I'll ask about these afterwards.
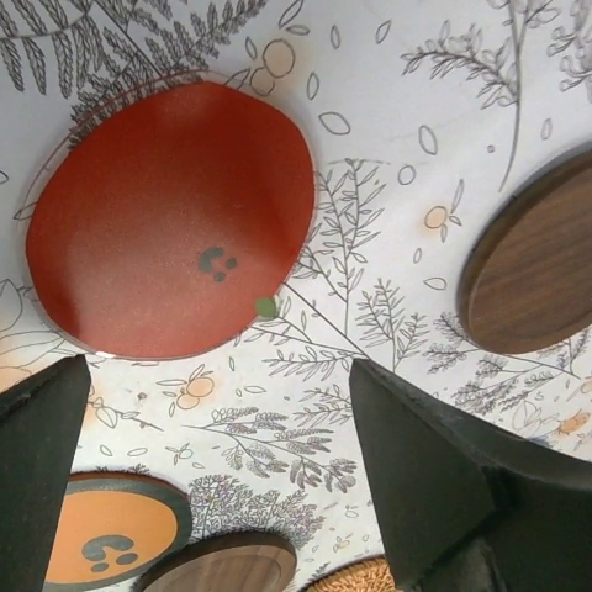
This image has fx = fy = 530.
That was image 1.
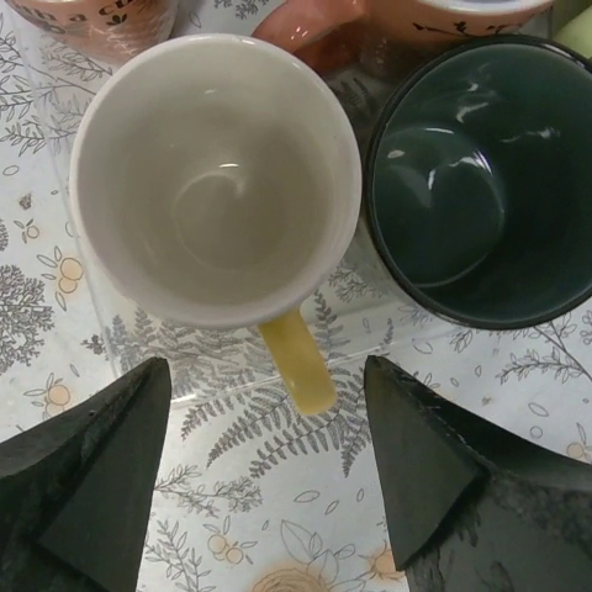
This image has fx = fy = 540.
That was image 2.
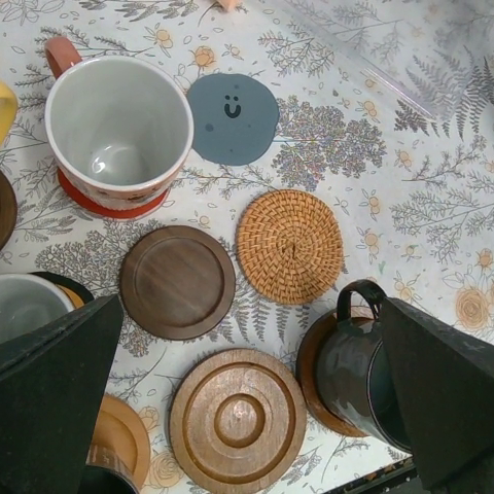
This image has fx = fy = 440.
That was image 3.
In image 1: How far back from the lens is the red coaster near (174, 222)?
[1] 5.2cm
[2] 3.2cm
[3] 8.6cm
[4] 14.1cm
[4] 14.1cm

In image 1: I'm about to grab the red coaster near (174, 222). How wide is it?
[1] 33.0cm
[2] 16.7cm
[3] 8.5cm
[3] 8.5cm

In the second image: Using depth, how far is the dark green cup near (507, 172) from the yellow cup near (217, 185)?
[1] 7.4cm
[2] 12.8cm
[2] 12.8cm

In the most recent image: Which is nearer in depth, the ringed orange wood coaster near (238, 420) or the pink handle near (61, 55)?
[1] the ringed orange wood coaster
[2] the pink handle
[2] the pink handle

